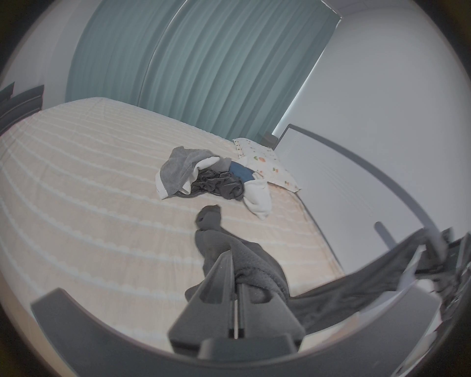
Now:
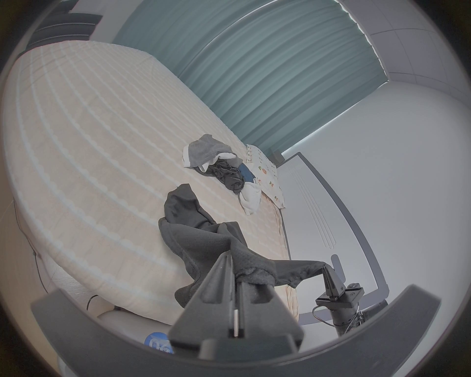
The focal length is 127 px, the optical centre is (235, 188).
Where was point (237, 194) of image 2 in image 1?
[241, 200]
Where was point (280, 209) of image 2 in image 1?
[296, 192]
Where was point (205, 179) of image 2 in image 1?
[194, 201]
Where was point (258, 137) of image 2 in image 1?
[242, 126]
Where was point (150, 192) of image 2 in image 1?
[125, 254]
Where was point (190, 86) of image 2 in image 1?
[153, 107]
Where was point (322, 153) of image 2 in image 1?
[313, 114]
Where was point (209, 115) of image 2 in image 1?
[180, 126]
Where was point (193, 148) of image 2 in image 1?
[165, 171]
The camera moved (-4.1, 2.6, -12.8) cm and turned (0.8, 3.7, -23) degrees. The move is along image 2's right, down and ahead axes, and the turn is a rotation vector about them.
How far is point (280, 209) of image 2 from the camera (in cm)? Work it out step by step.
In image 1: (296, 192)
Lens distortion: small
Corrected for the turn = (296, 192) rotated by (-0.8, -3.7, 23) degrees = (280, 215)
Shift in y = 215 - 209 = 6 px, too small to triangulate
Depth by eye: about 100.8 cm
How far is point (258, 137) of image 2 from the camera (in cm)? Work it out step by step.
In image 1: (242, 126)
Lens distortion: small
Corrected for the turn = (242, 126) rotated by (-0.8, -3.7, 23) degrees = (257, 135)
Shift in y = 135 - 137 = -2 px, too small to triangulate
Depth by eye: about 166.2 cm
